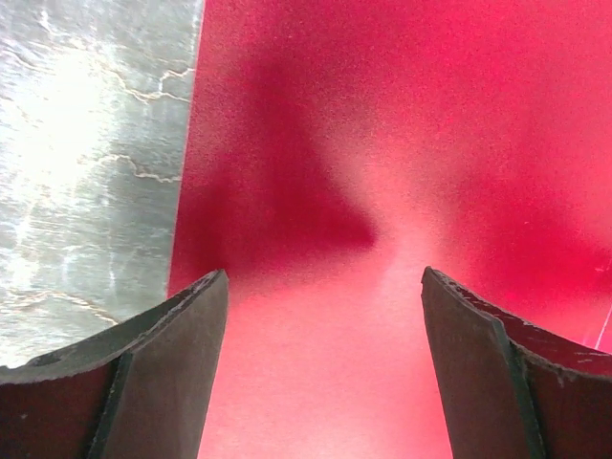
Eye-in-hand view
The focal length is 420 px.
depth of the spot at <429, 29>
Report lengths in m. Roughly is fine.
about 0.15 m
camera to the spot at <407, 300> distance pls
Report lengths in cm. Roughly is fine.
about 18 cm
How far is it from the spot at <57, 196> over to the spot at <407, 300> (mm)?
about 139 mm
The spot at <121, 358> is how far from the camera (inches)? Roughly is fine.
about 3 in
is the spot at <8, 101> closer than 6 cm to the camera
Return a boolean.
false
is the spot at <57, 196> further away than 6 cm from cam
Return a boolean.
true
